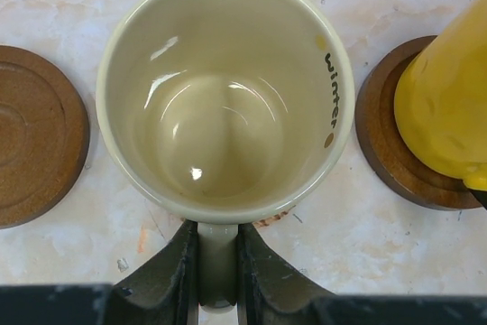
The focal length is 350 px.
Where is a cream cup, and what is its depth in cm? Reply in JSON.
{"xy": [217, 99], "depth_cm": 14.1}
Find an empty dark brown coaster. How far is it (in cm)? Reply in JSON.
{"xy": [5, 134], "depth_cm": 20.5}
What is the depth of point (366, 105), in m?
0.21
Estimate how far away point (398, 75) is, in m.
0.21
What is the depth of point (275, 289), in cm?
7.5
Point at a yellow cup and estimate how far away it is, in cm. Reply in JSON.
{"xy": [456, 89], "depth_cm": 15.4}
